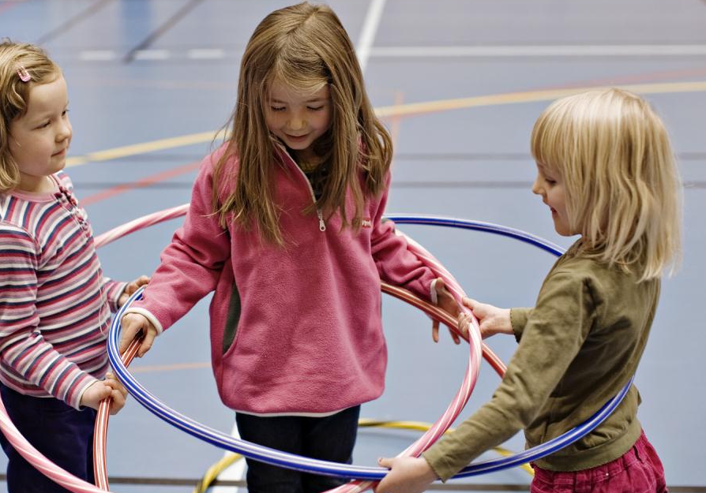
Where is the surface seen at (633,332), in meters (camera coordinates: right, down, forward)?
(0.57, 0.17, 2.03)

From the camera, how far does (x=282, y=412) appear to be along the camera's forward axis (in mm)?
2323

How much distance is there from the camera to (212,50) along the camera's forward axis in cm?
876

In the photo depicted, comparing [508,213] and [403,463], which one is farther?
[508,213]

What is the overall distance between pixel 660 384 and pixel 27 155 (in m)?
2.50

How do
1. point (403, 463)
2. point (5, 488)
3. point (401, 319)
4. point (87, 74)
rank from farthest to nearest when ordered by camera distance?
point (87, 74), point (401, 319), point (5, 488), point (403, 463)

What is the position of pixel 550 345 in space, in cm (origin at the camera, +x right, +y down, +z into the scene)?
(38, 19, 193)

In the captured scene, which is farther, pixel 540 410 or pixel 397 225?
pixel 397 225

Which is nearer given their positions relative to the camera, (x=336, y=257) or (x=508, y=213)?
(x=336, y=257)

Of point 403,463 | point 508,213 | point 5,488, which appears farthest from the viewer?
point 508,213

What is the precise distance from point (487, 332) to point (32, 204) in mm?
1146

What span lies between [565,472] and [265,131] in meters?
0.99

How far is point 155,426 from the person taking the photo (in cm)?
358

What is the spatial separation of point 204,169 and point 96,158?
13.5ft

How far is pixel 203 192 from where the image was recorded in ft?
7.68

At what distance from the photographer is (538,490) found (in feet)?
7.32

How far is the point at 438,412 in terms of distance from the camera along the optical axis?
11.9 feet

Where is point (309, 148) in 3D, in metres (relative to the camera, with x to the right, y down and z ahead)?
(-0.10, -0.23, 2.33)

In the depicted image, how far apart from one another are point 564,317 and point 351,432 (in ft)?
2.48

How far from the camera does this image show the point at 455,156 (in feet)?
20.3

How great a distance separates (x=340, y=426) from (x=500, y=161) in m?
3.85

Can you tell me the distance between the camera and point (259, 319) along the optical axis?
2.32 m

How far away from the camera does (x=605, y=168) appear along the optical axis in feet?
6.39
